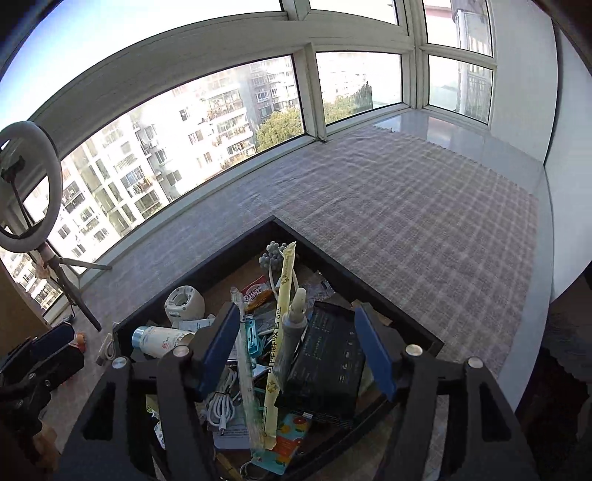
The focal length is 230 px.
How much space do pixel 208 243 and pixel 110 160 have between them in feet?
1.08

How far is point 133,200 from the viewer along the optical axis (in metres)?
0.46

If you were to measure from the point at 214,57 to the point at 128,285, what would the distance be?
541 millimetres

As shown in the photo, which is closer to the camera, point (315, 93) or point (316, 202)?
point (316, 202)

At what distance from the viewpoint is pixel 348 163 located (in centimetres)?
56.2

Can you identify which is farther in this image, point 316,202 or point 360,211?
point 316,202

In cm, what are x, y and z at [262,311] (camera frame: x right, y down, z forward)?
(-4.6, 8.8, 29.7)

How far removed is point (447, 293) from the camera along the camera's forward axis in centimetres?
27.8

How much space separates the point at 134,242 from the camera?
47.3 centimetres

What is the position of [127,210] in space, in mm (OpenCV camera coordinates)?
(-435, -91, 461)

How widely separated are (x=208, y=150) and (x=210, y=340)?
1.892 feet

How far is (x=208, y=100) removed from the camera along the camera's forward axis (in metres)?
0.45

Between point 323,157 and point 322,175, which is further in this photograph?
point 323,157

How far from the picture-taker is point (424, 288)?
29.2 centimetres

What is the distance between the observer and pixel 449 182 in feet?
1.48

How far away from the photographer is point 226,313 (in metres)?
0.10

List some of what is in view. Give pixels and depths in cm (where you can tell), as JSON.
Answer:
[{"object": "grey tube", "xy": [296, 318]}, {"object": "black box", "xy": [326, 366], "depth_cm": 20.7}, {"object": "tripod", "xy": [57, 269]}, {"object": "yellow stick packet", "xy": [283, 296], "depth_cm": 26.1}]

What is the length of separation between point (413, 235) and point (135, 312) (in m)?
0.48
